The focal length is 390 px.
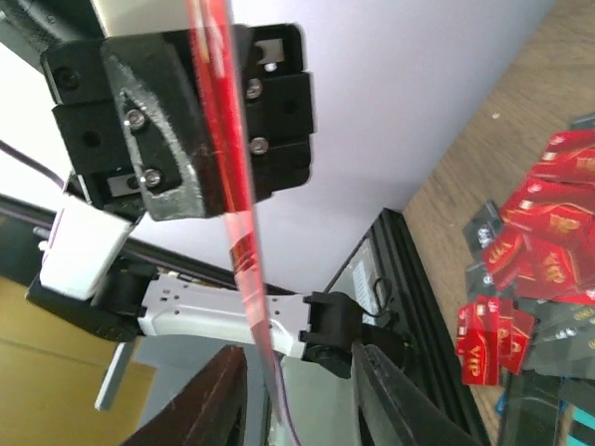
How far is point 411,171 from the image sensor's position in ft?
2.303

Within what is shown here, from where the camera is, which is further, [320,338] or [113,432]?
[113,432]

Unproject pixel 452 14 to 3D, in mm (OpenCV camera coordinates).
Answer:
(219, -293, 547)

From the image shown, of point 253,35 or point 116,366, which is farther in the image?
point 116,366

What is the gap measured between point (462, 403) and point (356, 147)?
42.7 centimetres

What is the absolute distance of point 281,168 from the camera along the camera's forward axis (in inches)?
6.80

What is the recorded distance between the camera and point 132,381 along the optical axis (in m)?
3.208

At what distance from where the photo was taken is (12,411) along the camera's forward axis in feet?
9.126

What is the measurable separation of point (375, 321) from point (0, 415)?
3358 millimetres

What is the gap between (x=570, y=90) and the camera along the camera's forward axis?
1.330ft

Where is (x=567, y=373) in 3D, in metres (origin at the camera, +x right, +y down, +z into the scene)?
(0.210, 0.117, 0.301)

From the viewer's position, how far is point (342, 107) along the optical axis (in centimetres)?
63.2

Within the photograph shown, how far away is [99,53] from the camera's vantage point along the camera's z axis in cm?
13.5

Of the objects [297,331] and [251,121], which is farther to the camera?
[297,331]

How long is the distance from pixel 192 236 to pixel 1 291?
329.8 centimetres

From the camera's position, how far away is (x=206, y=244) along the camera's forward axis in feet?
2.586

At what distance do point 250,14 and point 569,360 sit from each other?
1.804ft
